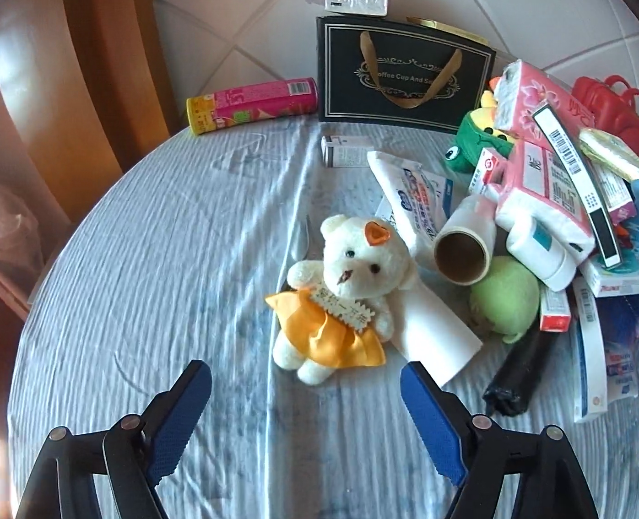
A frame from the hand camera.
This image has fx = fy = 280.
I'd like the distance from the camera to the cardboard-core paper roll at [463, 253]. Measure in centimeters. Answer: It's about 19.3 centimeters away.
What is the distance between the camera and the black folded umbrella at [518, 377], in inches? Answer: Estimated at 6.0 inches.
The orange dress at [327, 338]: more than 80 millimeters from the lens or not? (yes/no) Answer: yes
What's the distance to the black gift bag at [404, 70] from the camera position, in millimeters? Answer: I'd estimate 345 millimeters.
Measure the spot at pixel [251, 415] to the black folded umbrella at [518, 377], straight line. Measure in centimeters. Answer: Straight line: 19.1 centimeters.
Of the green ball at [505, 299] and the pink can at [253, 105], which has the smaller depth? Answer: The green ball is closer.
